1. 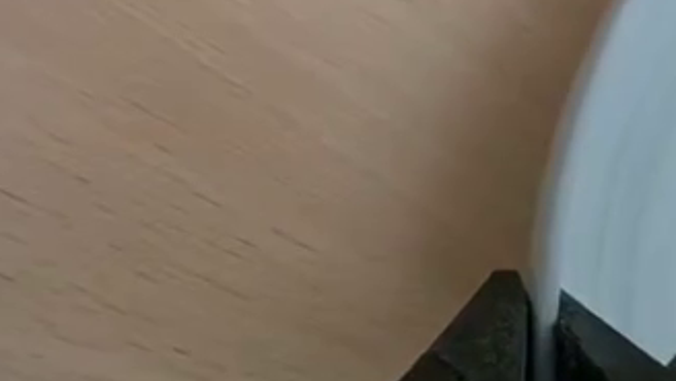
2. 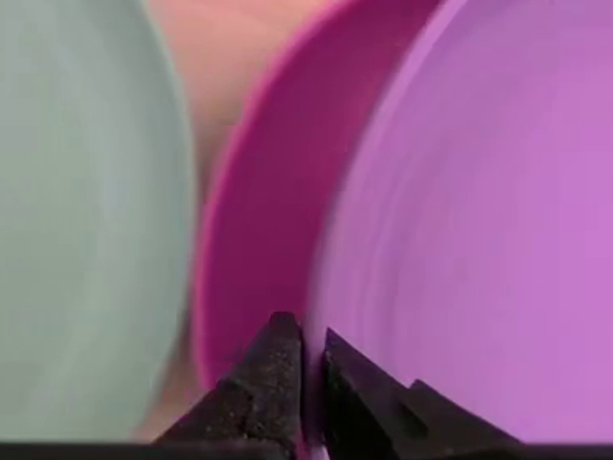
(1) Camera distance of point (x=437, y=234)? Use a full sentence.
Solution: Point (x=437, y=234) is at a depth of 12.6 cm.
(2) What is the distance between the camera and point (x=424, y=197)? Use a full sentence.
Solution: The distance between the camera and point (x=424, y=197) comes out to 12.2 cm.
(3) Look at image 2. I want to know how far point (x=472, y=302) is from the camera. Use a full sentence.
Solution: The camera depth at point (x=472, y=302) is 13.3 cm.
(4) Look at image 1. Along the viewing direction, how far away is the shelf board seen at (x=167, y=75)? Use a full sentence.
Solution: The estimated depth of the shelf board seen at (x=167, y=75) from the camera is 10.2 cm.
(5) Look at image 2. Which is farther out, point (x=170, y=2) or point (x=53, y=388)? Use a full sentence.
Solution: Between point (x=170, y=2) and point (x=53, y=388), the more distant from the lens is point (x=170, y=2).
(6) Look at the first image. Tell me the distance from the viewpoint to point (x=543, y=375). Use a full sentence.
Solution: Point (x=543, y=375) lies at roughly 9.1 cm from the camera.
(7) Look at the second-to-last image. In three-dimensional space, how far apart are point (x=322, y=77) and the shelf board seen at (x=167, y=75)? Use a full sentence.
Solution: Going straight from point (x=322, y=77) to the shelf board seen at (x=167, y=75) covers 2.2 cm.
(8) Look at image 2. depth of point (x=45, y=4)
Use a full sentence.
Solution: The camera is separated from point (x=45, y=4) by 12.9 cm.
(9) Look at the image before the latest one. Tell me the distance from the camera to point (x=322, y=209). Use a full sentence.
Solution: Point (x=322, y=209) lies at roughly 10.8 cm from the camera.
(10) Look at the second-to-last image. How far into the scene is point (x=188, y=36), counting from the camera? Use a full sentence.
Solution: Point (x=188, y=36) sits 10.2 cm from the camera.
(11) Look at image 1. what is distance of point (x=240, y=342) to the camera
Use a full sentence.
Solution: Point (x=240, y=342) lies at roughly 10.5 cm from the camera.
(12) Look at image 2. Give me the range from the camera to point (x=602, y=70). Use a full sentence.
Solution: The distance from the camera to point (x=602, y=70) is 13.8 cm.
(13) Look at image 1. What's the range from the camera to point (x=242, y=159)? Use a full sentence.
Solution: From the lens, point (x=242, y=159) is about 10.5 cm away.
